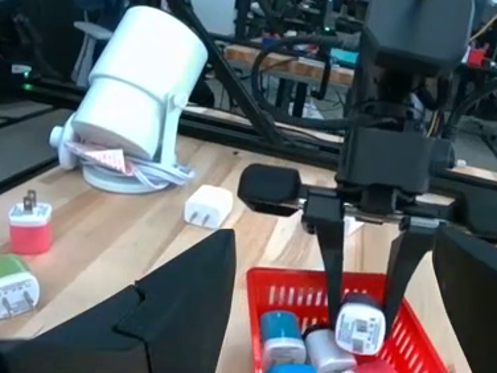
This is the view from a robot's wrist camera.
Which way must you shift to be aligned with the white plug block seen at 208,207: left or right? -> Left.
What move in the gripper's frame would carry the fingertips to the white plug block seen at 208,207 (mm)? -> 111 mm to the left; 129 mm down; 310 mm forward.
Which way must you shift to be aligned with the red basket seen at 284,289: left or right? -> Left.
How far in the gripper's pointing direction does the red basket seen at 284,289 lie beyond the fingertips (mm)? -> Approximately 173 mm.
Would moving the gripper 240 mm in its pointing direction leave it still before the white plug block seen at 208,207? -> Yes.
